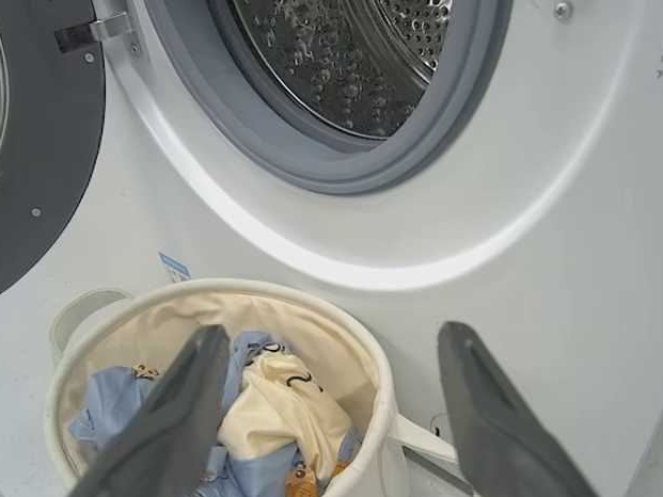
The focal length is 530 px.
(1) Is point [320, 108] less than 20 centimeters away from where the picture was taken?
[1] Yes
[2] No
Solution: 2
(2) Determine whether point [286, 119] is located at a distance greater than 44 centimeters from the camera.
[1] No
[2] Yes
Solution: 2
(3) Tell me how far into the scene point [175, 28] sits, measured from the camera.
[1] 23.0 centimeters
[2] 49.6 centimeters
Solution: 2
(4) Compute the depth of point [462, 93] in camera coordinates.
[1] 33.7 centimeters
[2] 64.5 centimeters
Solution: 1
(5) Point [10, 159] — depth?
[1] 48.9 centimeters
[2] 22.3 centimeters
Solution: 1
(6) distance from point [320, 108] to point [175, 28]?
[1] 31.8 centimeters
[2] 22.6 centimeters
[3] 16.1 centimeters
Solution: 3
